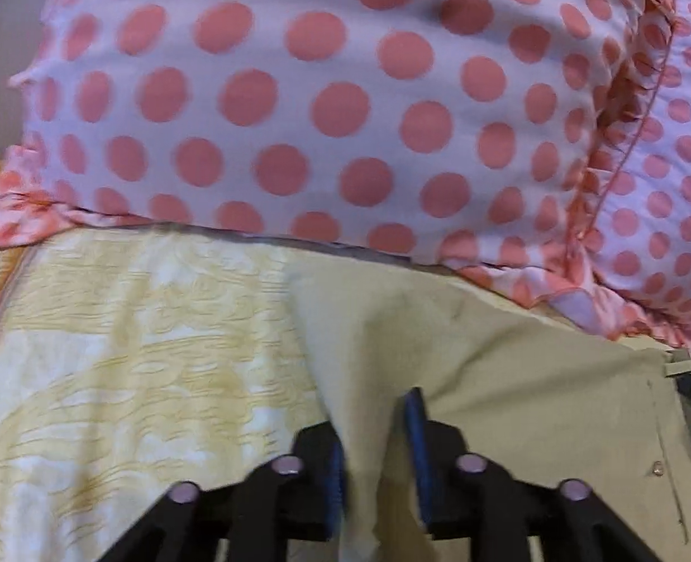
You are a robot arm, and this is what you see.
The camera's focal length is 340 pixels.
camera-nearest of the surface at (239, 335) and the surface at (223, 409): the surface at (223, 409)
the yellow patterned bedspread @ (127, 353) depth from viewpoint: 5.3 inches
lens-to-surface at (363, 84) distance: 5.6 inches
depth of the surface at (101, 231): 7.0 inches
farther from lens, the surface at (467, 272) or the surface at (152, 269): the surface at (467, 272)
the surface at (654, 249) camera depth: 9.1 inches
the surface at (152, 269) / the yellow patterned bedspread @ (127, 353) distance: 2.1 inches
